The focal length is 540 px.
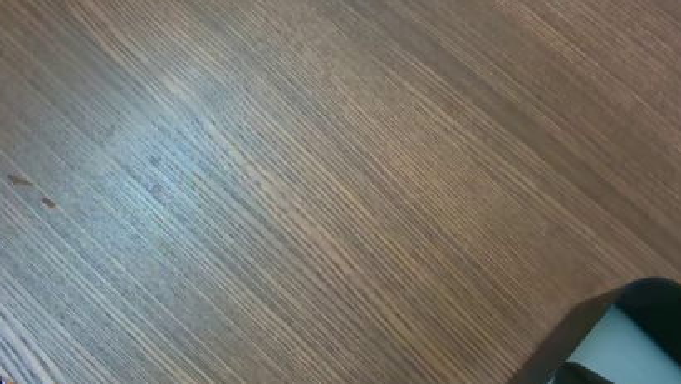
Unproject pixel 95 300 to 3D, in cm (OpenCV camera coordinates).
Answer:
(-11.5, 5.1, 24.1)

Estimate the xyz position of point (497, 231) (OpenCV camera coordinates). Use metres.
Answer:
(0.079, 0.021, 0.286)

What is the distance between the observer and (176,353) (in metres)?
0.24

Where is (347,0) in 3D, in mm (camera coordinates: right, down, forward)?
(3, -107, 307)

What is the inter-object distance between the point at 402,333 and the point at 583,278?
10.0 cm

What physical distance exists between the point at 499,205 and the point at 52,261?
22.5 centimetres

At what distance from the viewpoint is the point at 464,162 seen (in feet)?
0.96

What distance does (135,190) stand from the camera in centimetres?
25.7

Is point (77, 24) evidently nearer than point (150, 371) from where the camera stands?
No

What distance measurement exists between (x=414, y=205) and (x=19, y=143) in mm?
202

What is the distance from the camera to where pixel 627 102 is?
32.1cm

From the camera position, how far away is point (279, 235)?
0.27 metres

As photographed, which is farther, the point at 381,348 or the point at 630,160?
the point at 630,160

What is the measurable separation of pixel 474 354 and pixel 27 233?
0.22m

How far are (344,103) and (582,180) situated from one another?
13.3 cm

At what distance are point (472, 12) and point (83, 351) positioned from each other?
27.4cm

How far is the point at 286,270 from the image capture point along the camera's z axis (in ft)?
0.86

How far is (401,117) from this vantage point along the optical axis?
29.4cm

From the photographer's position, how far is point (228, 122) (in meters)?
0.28

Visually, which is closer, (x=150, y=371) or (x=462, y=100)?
(x=150, y=371)

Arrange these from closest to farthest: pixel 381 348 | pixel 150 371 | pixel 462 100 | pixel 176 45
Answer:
pixel 150 371
pixel 381 348
pixel 176 45
pixel 462 100

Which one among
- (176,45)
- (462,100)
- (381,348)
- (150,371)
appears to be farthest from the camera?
(462,100)

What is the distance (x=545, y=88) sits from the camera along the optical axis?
31.4cm
